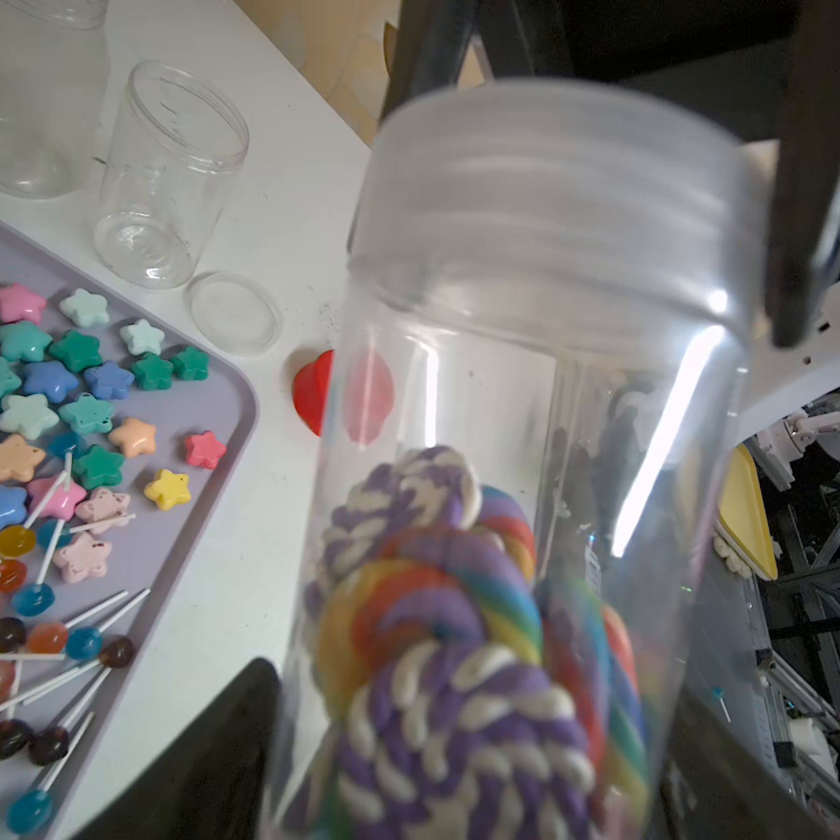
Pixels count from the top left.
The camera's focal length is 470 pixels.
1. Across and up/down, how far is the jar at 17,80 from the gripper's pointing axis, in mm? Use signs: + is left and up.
(236, 126)
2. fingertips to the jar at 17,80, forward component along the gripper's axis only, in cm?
23.6
